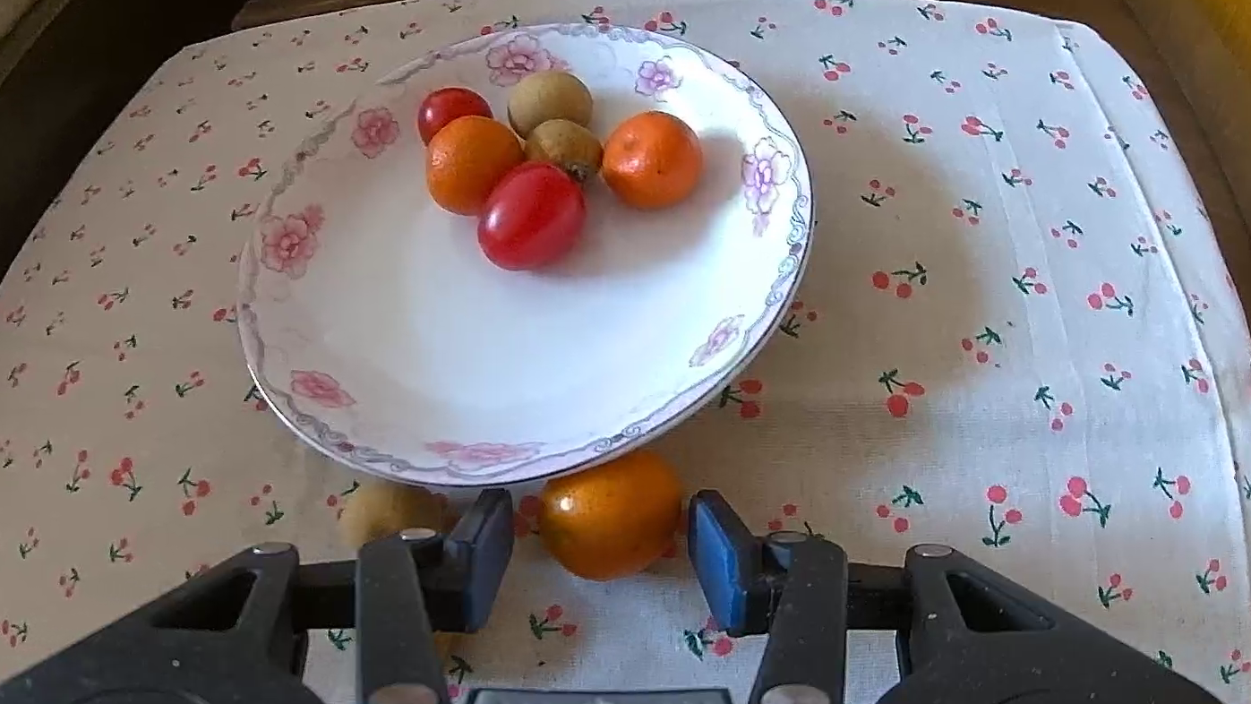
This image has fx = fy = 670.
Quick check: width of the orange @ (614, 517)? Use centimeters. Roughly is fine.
3 centimeters

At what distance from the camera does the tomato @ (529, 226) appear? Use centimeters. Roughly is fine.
20 centimeters

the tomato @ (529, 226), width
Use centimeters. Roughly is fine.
4 centimeters

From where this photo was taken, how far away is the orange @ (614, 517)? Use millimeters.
131 millimeters

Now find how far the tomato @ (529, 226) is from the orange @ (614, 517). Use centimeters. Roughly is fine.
10 centimeters

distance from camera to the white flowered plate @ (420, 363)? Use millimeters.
205 millimeters

